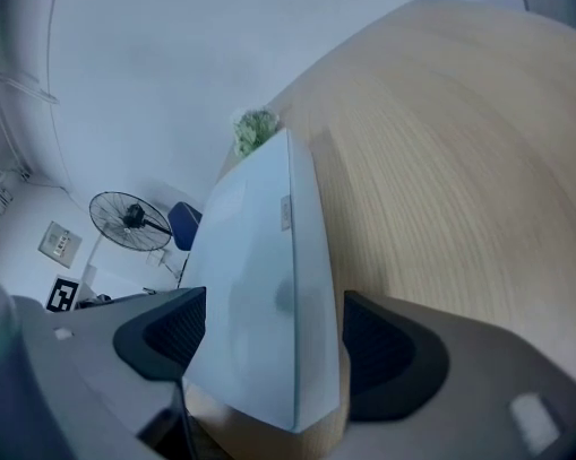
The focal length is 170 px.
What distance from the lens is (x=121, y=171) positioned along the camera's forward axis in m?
0.980

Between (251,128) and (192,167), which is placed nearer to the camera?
(251,128)

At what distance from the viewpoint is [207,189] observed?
3.834 feet

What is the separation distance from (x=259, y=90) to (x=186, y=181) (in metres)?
0.855

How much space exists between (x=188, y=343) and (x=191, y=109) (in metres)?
0.942

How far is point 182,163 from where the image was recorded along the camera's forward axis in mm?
940

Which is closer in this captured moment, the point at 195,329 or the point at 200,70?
the point at 195,329

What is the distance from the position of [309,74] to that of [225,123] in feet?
1.534

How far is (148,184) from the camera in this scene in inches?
44.53

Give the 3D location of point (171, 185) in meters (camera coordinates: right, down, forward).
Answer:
(-0.918, -0.334, 1.145)

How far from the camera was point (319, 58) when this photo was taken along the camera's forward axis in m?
0.454

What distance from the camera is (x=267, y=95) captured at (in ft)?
1.962

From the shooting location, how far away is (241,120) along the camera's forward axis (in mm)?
406

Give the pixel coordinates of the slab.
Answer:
[255, 286]

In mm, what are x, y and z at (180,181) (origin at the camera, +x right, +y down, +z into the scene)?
(-797, -350, 1095)

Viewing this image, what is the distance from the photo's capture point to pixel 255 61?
46.8cm

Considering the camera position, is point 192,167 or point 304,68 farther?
point 192,167

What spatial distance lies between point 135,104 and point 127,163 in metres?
0.571
